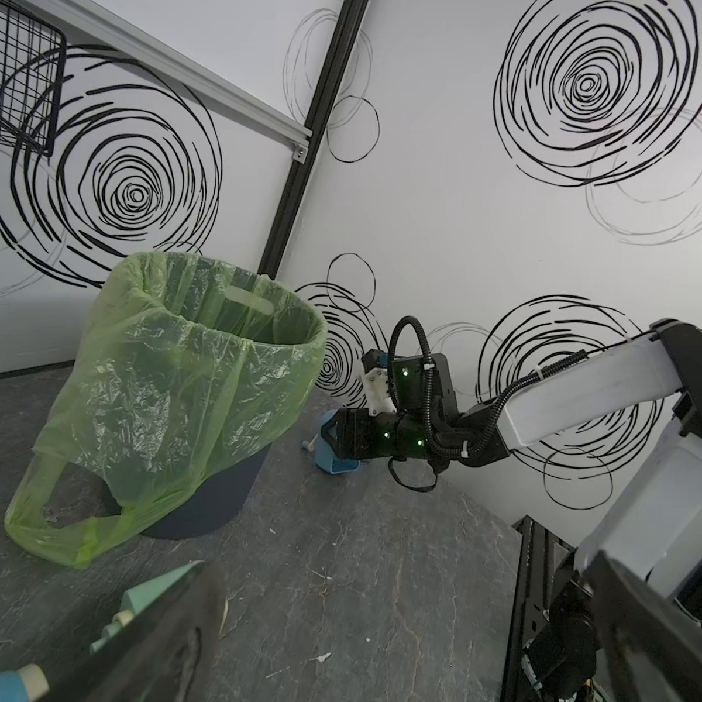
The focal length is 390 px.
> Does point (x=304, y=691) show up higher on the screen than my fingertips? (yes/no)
No
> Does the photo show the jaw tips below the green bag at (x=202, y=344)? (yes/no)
Yes
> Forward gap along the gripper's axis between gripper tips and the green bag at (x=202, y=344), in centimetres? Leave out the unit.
22.7
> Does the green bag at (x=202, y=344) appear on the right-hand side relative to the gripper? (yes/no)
No
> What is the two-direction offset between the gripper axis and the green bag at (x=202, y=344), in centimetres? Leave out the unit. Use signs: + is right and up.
(-16.4, -5.0)
